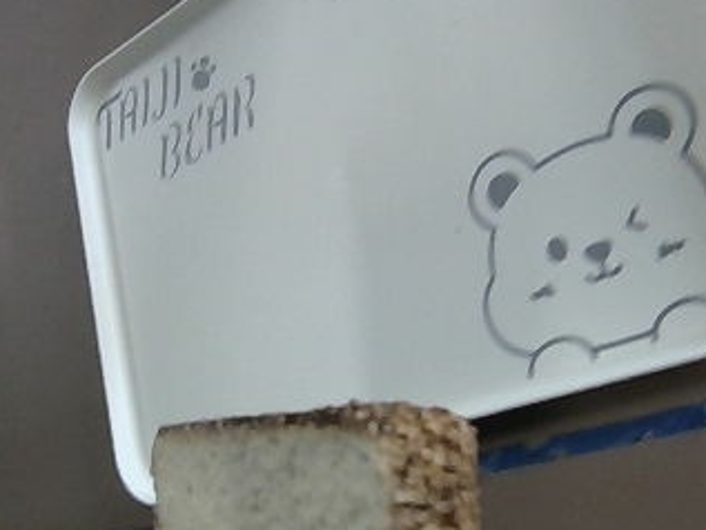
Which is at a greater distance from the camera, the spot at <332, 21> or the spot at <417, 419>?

the spot at <332, 21>

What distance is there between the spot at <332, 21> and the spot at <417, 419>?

about 409 millimetres

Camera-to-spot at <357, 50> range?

about 495 millimetres

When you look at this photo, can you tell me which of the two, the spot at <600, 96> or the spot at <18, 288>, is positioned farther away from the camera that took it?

the spot at <18, 288>

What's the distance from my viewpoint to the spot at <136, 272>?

about 586 millimetres

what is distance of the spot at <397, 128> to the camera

about 472 millimetres

